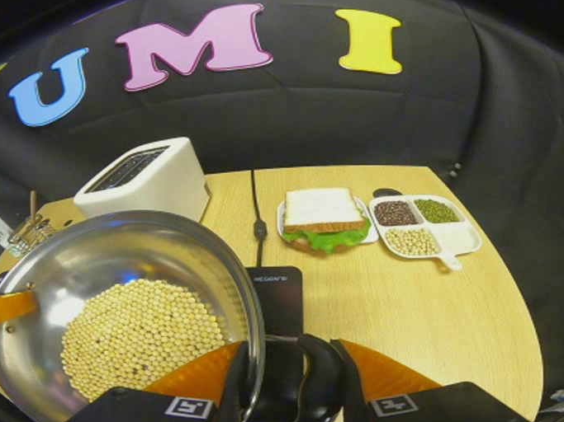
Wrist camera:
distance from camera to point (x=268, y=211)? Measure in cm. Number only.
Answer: 38.2
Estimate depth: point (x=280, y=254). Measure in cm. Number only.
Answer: 30.8
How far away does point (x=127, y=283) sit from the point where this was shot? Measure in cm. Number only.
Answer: 20.5
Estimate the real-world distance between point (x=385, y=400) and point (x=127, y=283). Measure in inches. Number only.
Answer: 9.6
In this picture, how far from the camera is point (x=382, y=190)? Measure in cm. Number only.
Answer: 42.2
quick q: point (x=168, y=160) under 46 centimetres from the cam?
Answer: Yes
